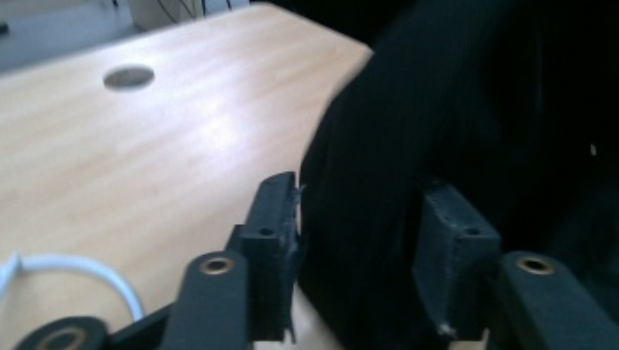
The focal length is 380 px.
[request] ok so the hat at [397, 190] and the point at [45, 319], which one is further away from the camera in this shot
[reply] The point at [45, 319]
